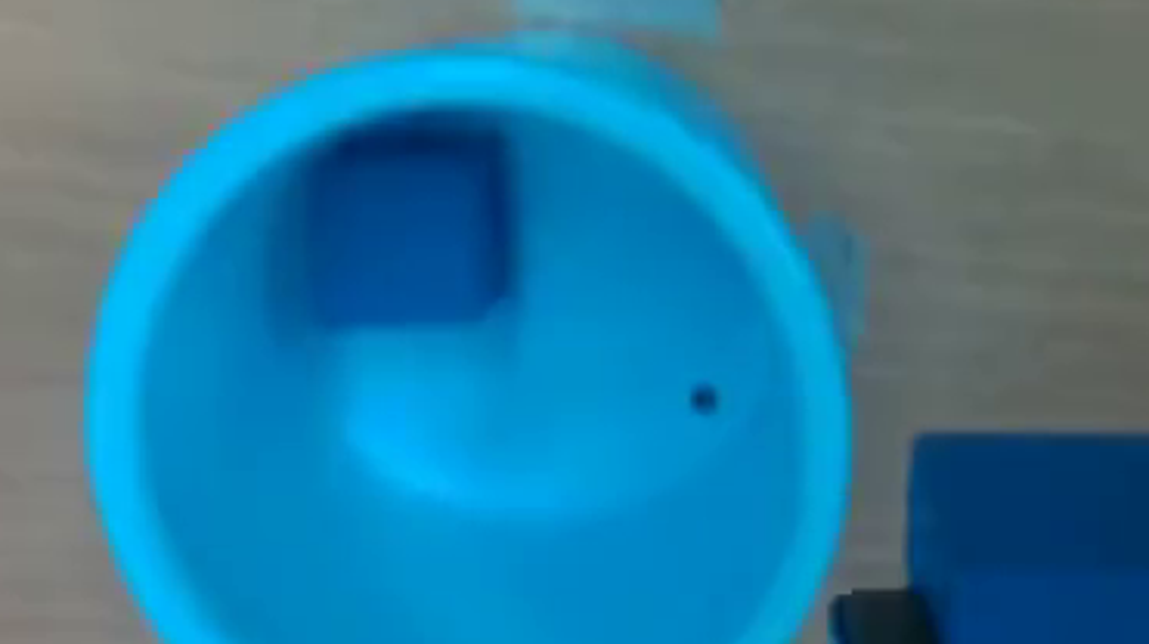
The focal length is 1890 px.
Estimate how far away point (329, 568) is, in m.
0.283
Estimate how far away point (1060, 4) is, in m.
0.305
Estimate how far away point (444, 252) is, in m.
0.283
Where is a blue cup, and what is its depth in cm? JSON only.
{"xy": [500, 546], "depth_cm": 30.6}
